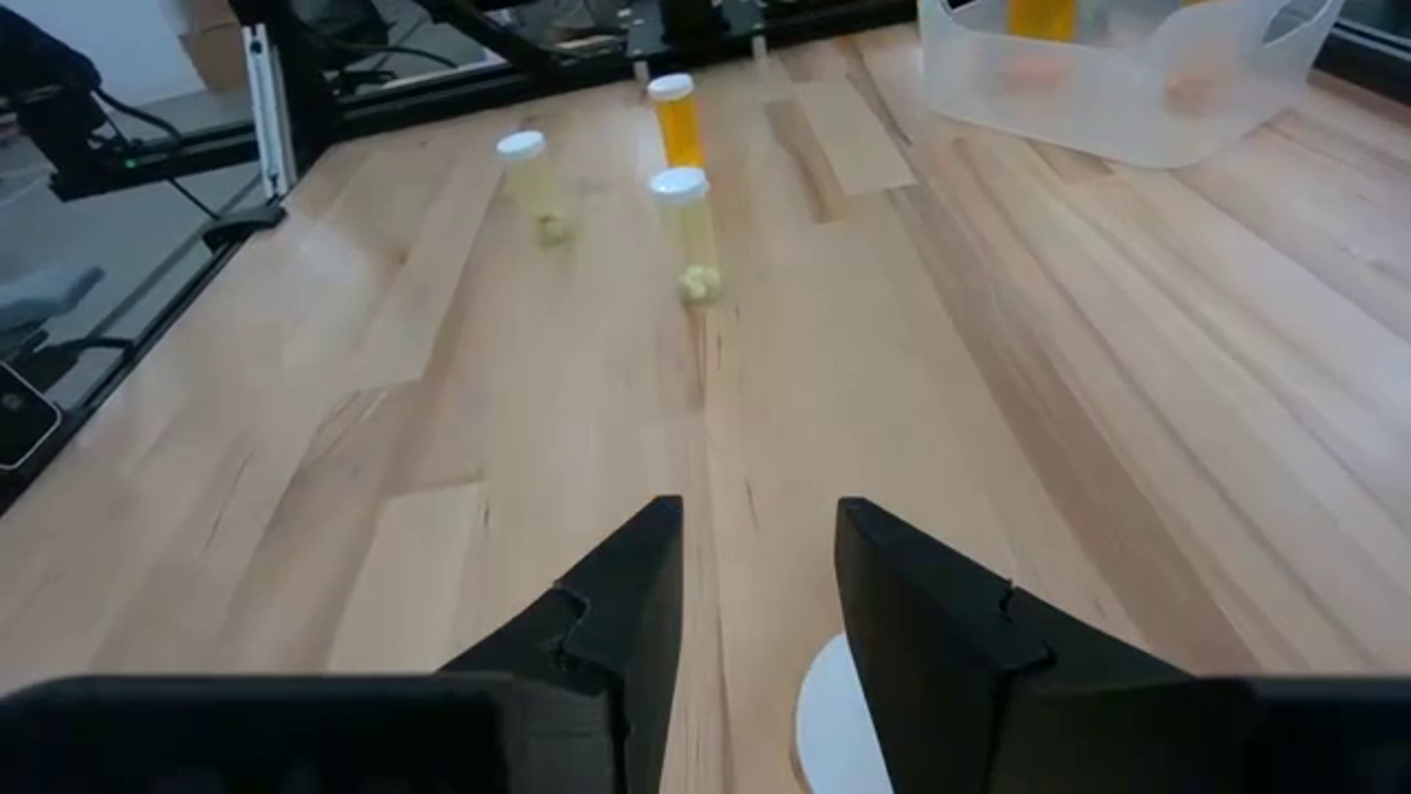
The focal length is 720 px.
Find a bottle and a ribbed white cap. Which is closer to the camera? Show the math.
Bottle: at (677, 186), depth ≈ 31.8 cm
Ribbed white cap: at (521, 144), depth ≈ 39.5 cm
Compare the depths: 31.8 < 39.5
Closer: bottle
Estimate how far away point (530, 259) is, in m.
0.43
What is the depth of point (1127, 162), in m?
0.38
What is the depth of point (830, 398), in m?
0.29
